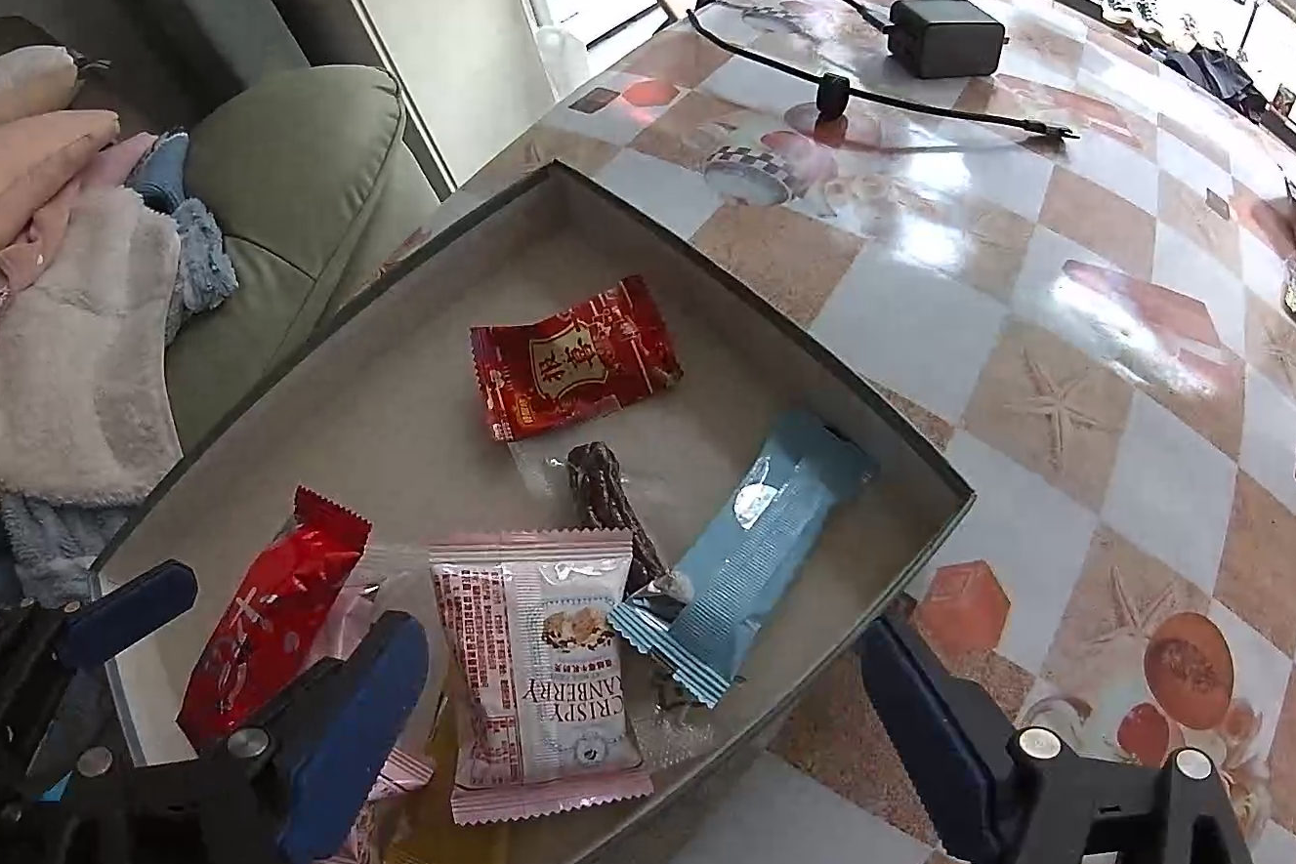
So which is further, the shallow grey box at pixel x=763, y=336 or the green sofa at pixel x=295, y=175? green sofa
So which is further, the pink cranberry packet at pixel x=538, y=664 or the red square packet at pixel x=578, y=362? red square packet
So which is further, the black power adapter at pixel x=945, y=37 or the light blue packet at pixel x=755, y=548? black power adapter
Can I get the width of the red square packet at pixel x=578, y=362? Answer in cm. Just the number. 3.9
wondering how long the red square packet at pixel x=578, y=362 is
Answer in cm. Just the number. 7.0
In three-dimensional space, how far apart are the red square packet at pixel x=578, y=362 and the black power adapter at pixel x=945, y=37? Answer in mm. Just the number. 289
